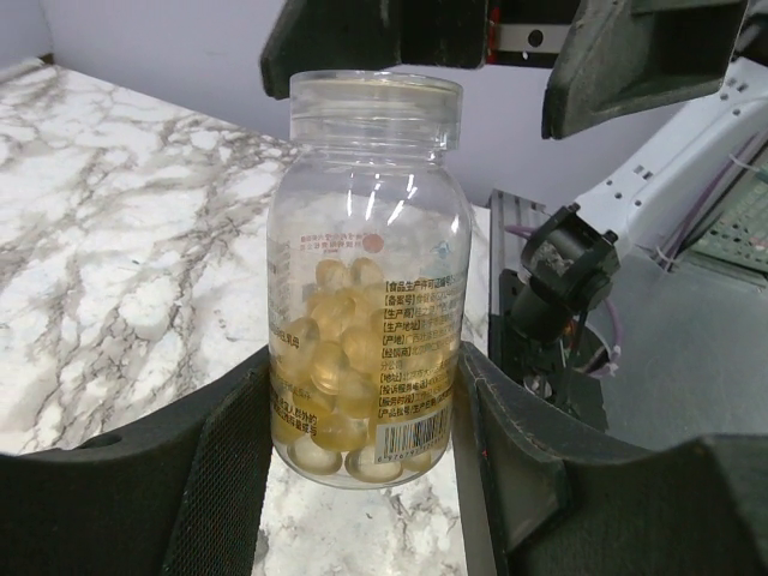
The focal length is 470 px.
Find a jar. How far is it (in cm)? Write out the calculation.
Pixel: (369, 227)
Endpoints: (369, 72), (369, 487)
Size in pixels = 487 − 72 = 415 px
Actual size ≈ 9.0 cm
Depth = focal length × actual size ÷ size in pixels = 470 × 9.0 ÷ 415 = 10.2 cm
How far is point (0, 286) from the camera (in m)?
0.402
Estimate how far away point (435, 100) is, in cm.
9.2
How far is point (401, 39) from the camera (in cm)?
19.6
